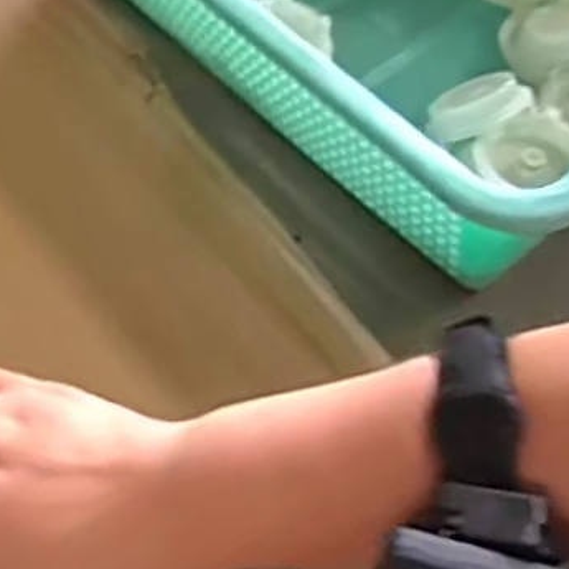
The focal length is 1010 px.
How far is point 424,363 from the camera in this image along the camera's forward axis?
0.349 metres

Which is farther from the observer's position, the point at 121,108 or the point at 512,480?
the point at 121,108

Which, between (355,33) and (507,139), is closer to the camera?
(507,139)

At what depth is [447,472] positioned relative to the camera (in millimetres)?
331

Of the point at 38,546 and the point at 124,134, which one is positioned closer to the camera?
the point at 38,546

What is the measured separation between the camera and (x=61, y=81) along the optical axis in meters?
0.563

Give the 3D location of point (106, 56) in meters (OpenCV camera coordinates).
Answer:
(-0.103, -0.131, 0.573)

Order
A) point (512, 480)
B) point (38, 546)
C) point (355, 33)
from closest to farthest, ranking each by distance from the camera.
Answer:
point (512, 480) < point (38, 546) < point (355, 33)

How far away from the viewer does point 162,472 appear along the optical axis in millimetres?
348

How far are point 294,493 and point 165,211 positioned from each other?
223 mm

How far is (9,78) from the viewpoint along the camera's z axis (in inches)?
22.18

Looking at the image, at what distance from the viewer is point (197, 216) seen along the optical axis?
525mm

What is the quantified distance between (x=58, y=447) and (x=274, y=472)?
79mm

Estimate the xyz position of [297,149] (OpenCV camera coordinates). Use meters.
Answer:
(0.007, -0.073, 0.545)

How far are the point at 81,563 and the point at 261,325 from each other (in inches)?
6.71

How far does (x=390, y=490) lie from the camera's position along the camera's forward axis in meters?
0.336

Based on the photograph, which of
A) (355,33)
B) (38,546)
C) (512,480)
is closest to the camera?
(512,480)

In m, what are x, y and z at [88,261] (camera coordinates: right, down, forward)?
(-0.099, -0.012, 0.514)

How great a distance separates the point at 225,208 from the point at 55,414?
179 millimetres

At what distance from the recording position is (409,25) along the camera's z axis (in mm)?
593

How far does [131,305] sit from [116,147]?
0.095 metres

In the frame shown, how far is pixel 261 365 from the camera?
48.5 cm
